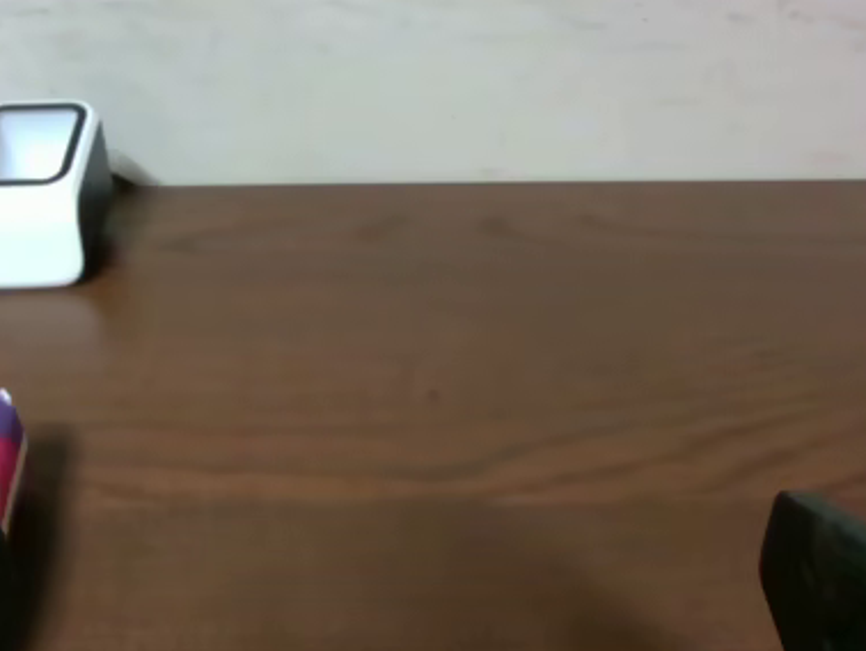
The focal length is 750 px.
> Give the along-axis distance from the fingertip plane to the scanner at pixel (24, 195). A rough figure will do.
Approx. 0.35 m.
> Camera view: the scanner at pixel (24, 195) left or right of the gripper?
Easy: left.
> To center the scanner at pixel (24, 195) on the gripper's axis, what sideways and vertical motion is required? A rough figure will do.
Shift 0.21 m left and 0.05 m down.
